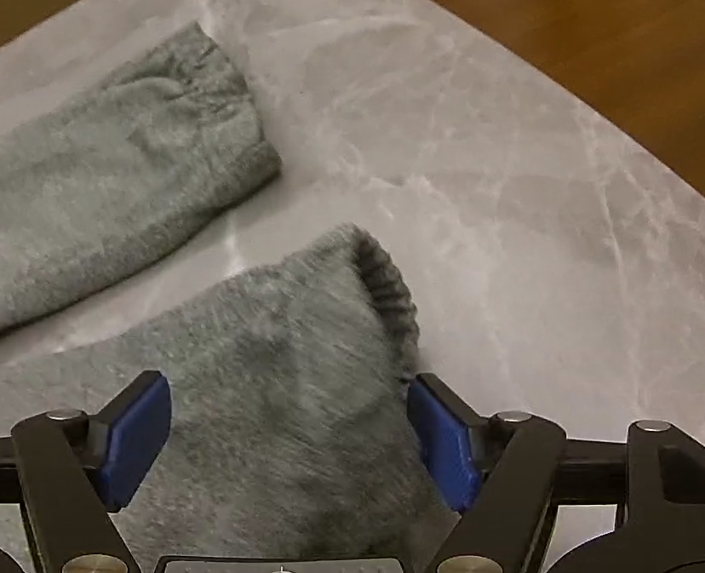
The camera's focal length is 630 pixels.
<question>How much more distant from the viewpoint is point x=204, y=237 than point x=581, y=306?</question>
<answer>62 mm</answer>
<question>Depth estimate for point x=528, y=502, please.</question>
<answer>73 mm</answer>
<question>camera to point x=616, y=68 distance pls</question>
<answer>974 mm</answer>
